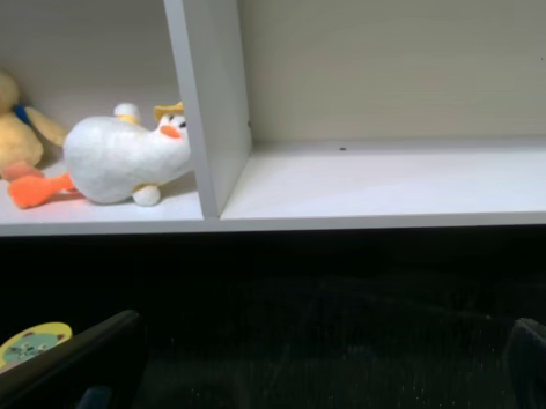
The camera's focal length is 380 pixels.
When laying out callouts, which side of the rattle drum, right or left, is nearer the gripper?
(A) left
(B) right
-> B
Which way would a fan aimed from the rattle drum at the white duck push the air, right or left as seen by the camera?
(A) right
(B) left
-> A
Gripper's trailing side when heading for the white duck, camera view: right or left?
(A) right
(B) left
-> A
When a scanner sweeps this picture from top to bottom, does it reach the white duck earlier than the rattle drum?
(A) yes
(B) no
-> A
